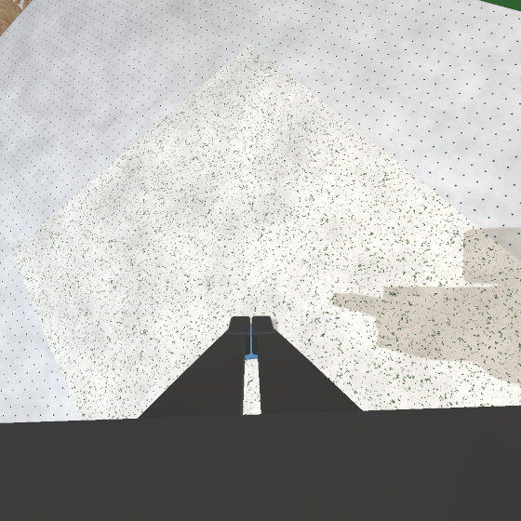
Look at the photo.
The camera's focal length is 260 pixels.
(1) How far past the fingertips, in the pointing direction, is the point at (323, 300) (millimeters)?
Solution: 107 mm
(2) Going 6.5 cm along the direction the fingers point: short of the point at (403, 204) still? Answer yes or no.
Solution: yes
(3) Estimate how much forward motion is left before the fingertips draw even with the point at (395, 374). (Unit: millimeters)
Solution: 72 mm
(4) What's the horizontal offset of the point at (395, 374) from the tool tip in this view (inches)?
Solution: right by 5.0 in
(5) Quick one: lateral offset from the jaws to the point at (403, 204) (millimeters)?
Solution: right by 151 mm
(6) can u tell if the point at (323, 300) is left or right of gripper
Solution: right
